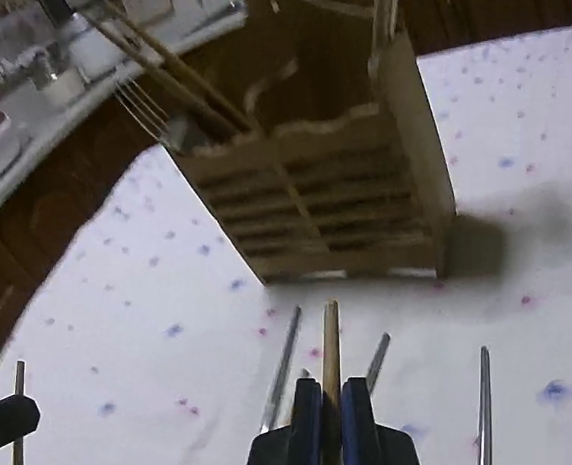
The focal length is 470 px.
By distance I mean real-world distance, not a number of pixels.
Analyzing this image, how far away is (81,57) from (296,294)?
1.747 meters

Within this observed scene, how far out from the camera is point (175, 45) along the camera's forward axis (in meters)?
1.429

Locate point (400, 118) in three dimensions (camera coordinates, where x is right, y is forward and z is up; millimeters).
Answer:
(55, 222, 57)

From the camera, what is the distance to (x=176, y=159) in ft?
0.952

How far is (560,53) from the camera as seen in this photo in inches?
16.75

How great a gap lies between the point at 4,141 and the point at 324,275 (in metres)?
1.238

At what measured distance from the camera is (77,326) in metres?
0.429

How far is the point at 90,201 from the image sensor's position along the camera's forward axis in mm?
1366

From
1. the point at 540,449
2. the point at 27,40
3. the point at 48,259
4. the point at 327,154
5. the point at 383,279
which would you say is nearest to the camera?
the point at 540,449

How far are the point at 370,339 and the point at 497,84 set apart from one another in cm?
31.8

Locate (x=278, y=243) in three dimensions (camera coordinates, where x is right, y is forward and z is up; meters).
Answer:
(-0.005, 0.312, -0.007)

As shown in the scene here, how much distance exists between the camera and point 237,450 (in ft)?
0.799

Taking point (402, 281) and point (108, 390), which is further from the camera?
point (108, 390)

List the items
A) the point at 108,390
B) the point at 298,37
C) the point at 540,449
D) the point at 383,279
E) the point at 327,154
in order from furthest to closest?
the point at 108,390
the point at 383,279
the point at 298,37
the point at 327,154
the point at 540,449

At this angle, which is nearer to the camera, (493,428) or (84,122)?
(493,428)

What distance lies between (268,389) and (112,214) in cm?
41.9

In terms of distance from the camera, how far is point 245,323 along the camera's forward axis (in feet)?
1.062

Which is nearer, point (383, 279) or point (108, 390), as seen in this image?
point (383, 279)

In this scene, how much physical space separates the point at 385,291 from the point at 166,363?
167mm

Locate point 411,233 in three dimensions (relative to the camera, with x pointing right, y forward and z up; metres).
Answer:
(0.072, 0.263, 0.000)

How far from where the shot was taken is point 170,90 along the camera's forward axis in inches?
11.22

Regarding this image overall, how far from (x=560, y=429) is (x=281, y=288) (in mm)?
212

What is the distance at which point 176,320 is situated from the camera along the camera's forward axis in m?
0.363
